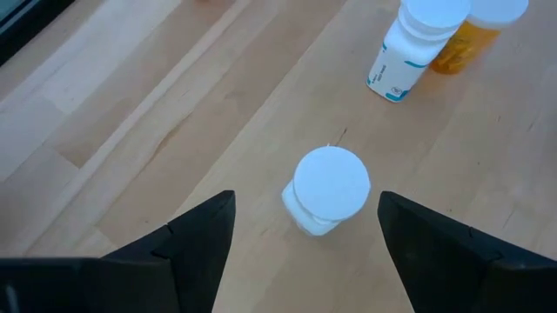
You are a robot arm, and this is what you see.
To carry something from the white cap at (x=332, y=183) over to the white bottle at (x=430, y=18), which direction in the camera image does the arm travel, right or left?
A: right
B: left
A
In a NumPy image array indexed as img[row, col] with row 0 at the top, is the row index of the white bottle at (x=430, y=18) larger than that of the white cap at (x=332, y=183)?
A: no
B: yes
A
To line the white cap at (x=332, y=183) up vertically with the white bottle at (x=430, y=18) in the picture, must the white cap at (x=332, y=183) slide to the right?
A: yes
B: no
A
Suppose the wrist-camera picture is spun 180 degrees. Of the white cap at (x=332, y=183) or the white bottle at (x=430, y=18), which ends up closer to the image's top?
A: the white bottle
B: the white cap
B
